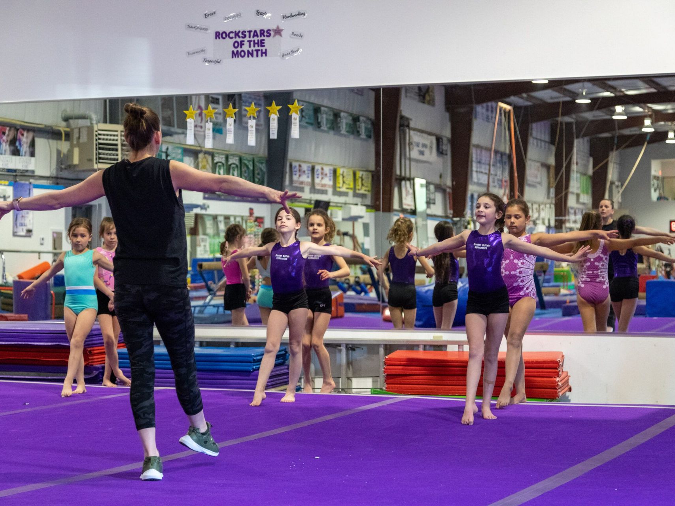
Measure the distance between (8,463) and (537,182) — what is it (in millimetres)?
8143

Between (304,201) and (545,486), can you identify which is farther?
(304,201)

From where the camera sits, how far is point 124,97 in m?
17.0

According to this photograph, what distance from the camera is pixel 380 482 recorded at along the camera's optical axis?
7.59 metres

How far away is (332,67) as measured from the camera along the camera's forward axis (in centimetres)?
1591

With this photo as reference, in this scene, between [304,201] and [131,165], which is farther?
[304,201]

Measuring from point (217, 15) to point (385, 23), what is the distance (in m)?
1.91

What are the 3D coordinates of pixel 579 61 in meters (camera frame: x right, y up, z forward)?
(2.23, 1.76, 14.67)

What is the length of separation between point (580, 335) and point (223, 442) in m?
6.24

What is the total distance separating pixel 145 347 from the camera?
308 inches

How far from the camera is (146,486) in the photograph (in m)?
7.36

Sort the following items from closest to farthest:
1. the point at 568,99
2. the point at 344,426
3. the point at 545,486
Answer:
the point at 545,486, the point at 344,426, the point at 568,99

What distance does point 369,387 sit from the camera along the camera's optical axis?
54.1ft

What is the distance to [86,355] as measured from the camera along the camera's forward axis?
602 inches

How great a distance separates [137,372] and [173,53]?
9.31 meters

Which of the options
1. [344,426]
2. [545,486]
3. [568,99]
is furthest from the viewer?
[568,99]

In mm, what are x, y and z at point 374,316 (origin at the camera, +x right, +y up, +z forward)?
(381, -655, 16371)

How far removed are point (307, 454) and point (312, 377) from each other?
7.47 metres

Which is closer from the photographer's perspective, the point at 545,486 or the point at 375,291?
the point at 545,486

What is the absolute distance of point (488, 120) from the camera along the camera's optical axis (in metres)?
15.6

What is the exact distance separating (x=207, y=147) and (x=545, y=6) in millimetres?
4262

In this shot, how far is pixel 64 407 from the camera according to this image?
12.0 m

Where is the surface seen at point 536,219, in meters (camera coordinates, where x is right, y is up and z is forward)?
(1.94, 0.32, 15.60)
